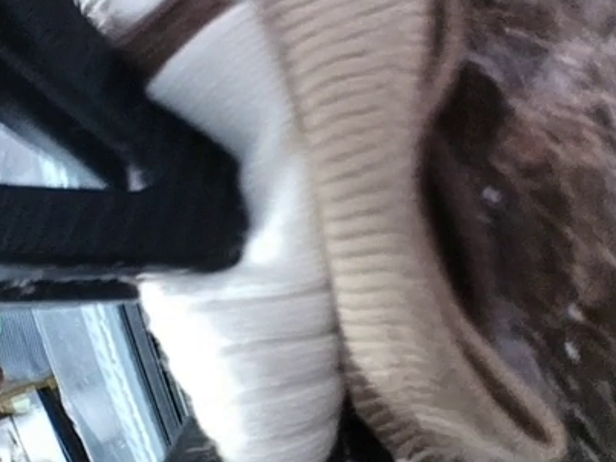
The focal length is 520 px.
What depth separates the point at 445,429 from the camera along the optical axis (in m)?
0.06

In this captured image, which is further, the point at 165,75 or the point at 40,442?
the point at 40,442

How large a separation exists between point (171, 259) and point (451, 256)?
3.5cm

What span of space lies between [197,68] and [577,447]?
68 millimetres

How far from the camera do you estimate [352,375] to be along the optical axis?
2.69 inches

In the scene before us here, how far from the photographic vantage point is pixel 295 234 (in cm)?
6.5

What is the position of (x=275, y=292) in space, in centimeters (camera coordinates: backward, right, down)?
(-6.5, -0.4, 0.8)

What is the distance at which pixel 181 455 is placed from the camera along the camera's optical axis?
0.199 feet

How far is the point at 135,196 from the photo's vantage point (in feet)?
0.20

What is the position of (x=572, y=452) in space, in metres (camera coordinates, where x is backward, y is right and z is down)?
(-0.057, 0.034, 0.028)

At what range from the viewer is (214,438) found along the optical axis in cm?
6.8

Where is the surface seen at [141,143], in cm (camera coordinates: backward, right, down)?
(-6.5, -2.1, -1.1)

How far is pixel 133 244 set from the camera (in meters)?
0.06

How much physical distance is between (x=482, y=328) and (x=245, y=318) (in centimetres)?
3.0

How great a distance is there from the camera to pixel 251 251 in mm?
67

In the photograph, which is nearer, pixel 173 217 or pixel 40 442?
pixel 173 217

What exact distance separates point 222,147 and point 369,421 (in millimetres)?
43

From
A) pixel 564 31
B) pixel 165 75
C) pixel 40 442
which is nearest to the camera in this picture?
pixel 564 31

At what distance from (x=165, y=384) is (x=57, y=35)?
158 millimetres

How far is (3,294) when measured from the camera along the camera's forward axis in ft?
0.21

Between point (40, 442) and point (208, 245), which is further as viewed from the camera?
point (40, 442)

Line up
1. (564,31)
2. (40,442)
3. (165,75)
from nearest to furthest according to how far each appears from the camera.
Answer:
1. (564,31)
2. (165,75)
3. (40,442)
